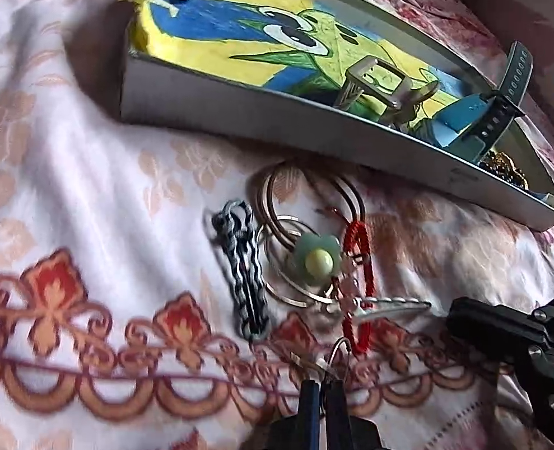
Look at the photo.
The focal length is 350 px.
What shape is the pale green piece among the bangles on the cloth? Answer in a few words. A flower shape
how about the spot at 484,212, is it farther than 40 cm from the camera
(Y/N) N
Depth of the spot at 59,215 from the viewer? It's roughly 9.6 cm from the lens.
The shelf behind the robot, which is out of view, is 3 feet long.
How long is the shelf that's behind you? The shelf behind me is 3 feet long.
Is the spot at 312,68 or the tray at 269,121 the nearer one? The tray at 269,121.
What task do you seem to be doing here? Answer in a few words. Sorting or picking up small accessories
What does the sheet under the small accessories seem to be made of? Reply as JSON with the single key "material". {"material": "fabric"}
